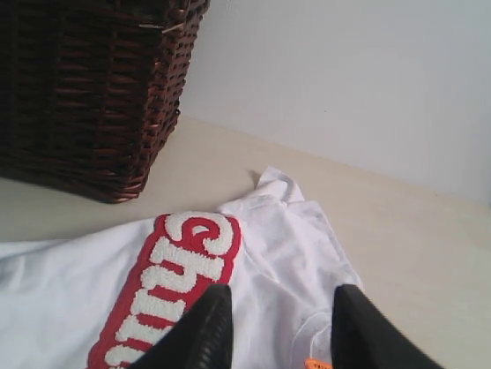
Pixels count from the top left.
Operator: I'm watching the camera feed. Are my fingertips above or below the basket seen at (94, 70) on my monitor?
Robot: Below
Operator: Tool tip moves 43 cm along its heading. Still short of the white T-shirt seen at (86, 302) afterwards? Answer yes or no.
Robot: No
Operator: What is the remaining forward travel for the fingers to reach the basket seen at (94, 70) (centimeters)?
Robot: 31.3 cm
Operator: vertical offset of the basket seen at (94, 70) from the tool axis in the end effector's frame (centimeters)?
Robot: Up 4.0 cm
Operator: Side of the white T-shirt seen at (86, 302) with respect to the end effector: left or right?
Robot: Left
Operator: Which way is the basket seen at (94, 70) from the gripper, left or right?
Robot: Left
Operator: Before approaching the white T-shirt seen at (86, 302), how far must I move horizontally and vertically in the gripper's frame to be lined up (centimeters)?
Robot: Left 15.6 cm, down 13.2 cm
